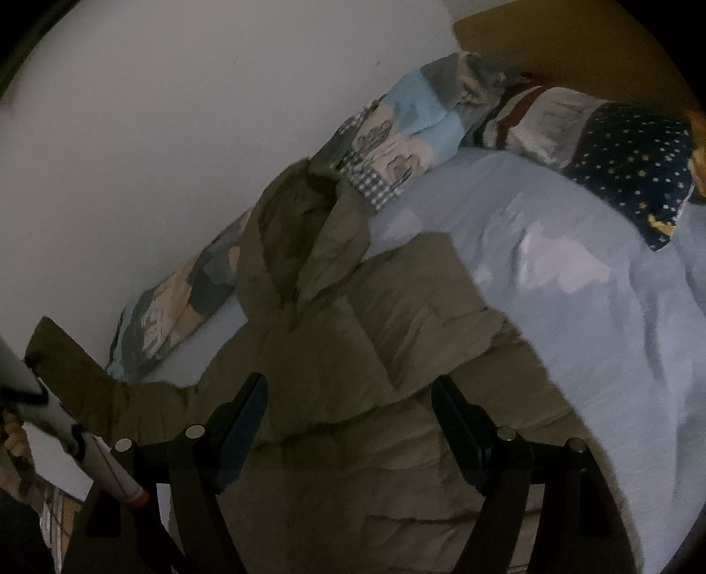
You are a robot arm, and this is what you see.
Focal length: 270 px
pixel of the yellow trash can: Not in frame
patchwork bolster visible: YES
point (448, 509) range from camera (cm): 15.1
white wall (x, y): (176, 110)
